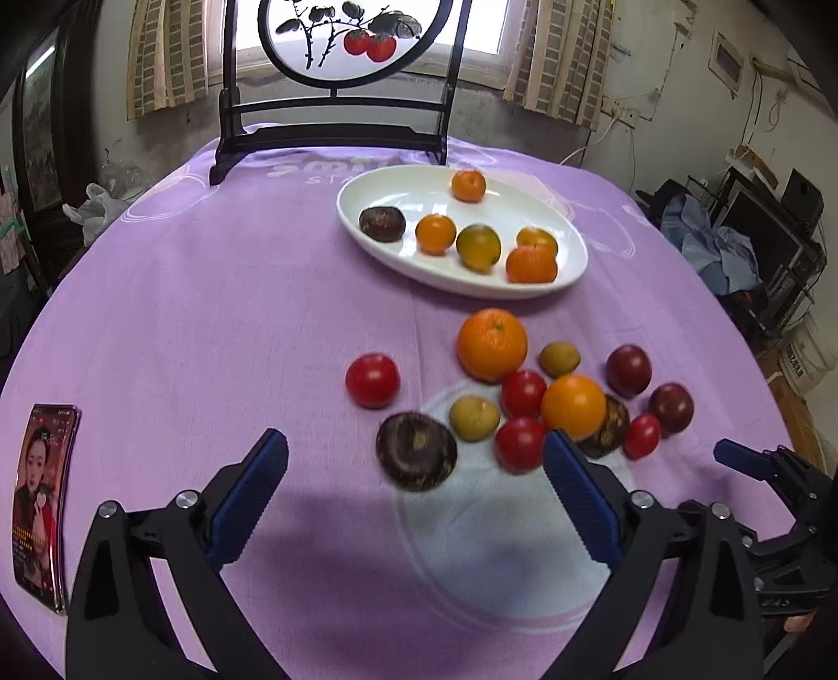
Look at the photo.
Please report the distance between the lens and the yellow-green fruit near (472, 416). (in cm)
Around 16.7 cm
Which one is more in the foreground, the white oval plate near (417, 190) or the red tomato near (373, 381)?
The red tomato
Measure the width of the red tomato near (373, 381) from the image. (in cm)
Around 3.0 cm
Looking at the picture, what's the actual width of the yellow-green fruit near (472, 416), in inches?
Around 1.1 in
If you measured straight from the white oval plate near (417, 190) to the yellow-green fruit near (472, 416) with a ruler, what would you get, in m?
Around 0.300 m
